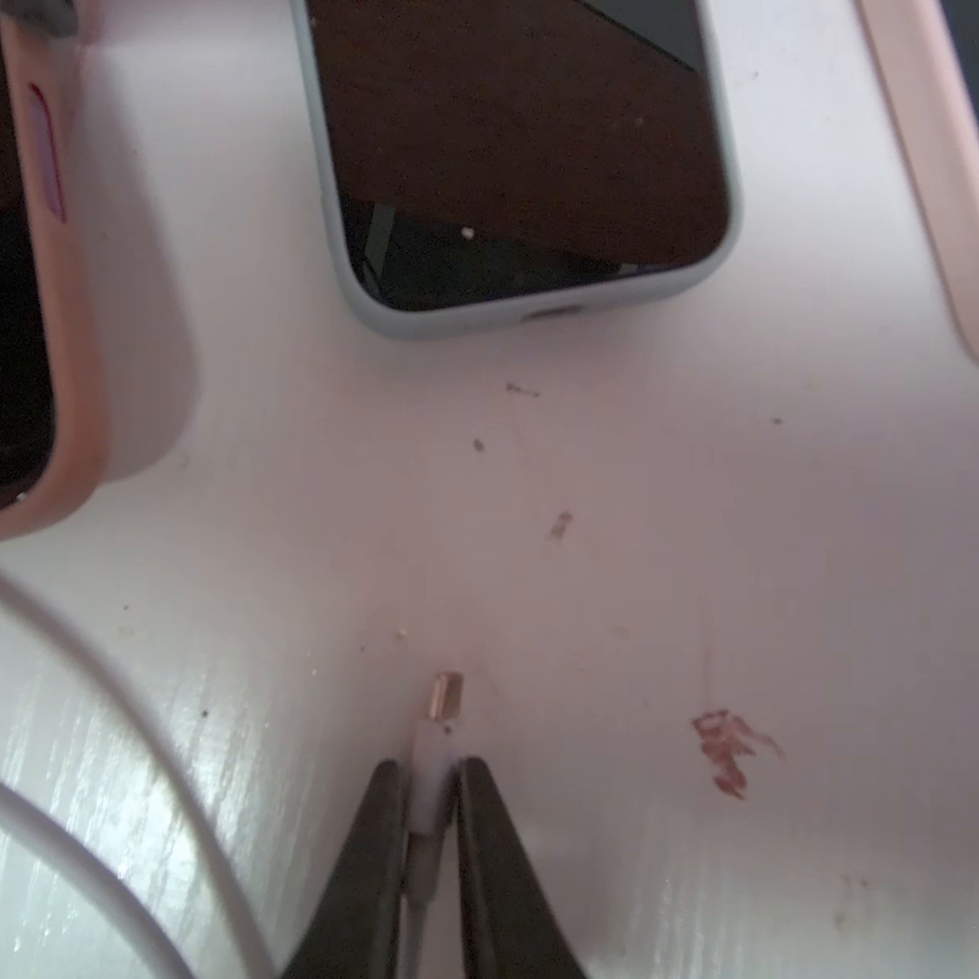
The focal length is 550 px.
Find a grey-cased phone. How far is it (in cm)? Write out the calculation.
Position in the image: (524, 153)
Opposite edges: (320, 175), (721, 113)
Apparent size = √((721 − 320)² + (175 − 113)²) = 406 px
Physical size ≈ 7.1 cm
Distance = focal length × physical size / apparent size = 550 × 7.1 / 406 = 9.6 cm
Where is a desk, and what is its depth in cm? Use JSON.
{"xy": [839, 594], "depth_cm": 10.2}
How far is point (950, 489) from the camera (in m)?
0.104
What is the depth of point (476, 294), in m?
0.091
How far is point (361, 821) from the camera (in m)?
0.079
